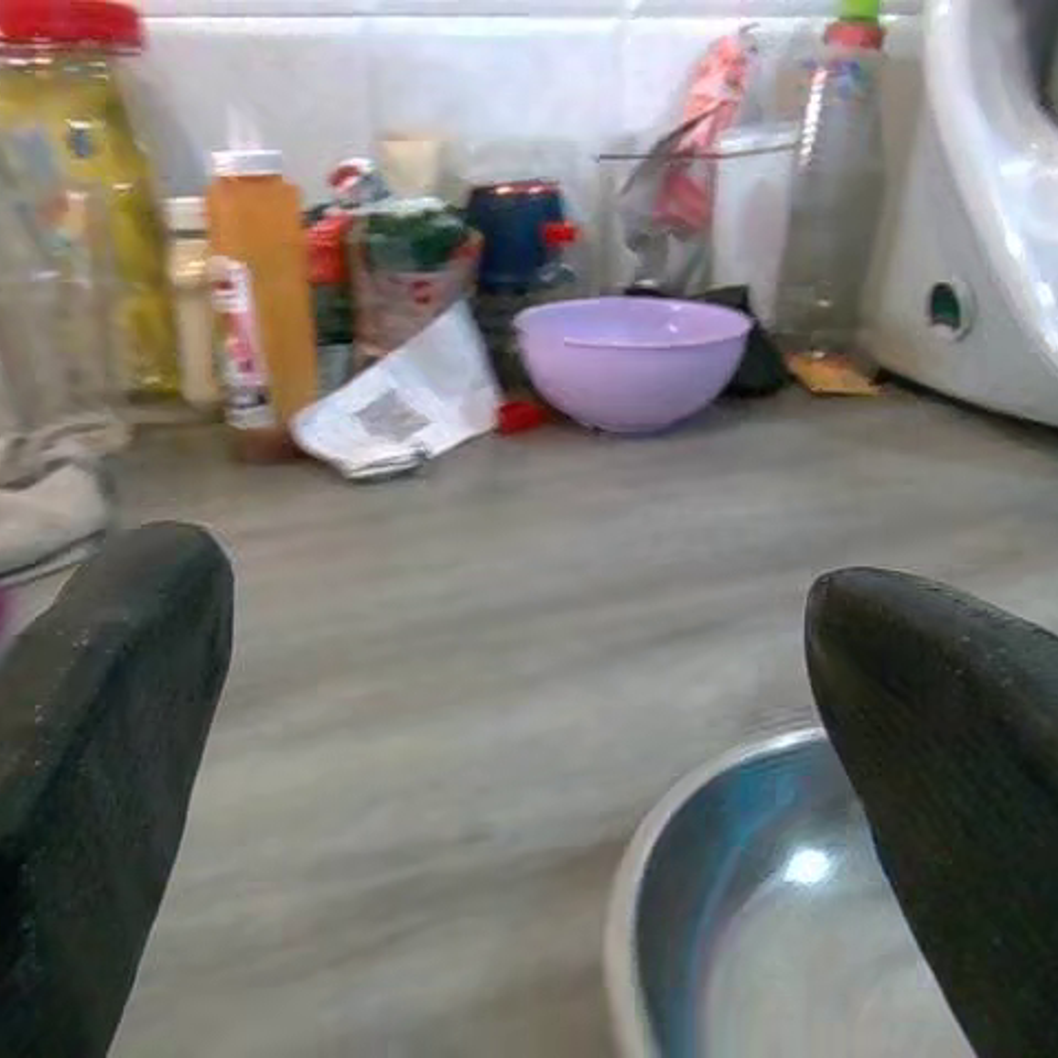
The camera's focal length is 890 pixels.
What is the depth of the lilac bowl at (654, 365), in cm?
50.4
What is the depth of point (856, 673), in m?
0.09
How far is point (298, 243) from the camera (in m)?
0.47
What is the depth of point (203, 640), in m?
0.09
